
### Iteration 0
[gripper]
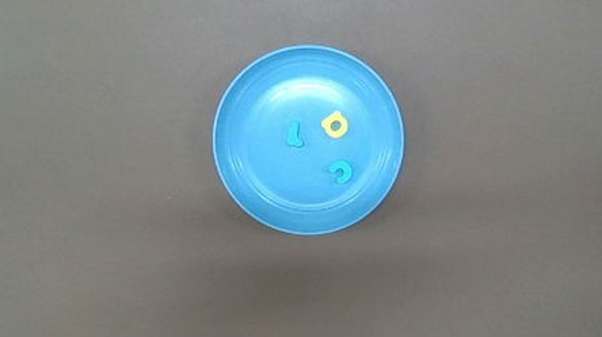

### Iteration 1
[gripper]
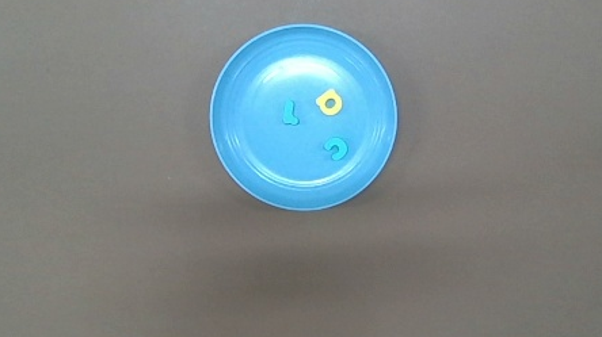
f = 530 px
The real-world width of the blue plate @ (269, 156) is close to 199 millimeters.
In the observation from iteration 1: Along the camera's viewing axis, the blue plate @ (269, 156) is 578 millimeters out.
